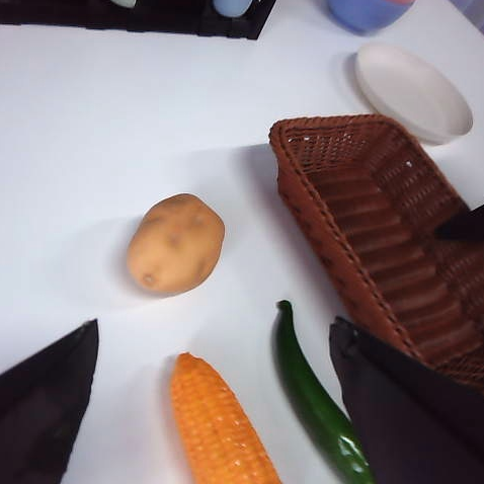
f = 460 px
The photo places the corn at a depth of 26.9 cm.
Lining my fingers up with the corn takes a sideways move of 0.2 cm right.
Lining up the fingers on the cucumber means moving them 7.0 cm right and 15.2 cm down.
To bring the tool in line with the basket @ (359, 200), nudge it right.
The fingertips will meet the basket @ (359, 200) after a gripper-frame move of 15.5 cm right, 6.0 cm down and 36.3 cm forward.
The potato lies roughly 19.1 cm from the fingertips.
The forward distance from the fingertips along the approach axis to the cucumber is 15.4 cm.
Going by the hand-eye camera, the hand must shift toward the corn down.
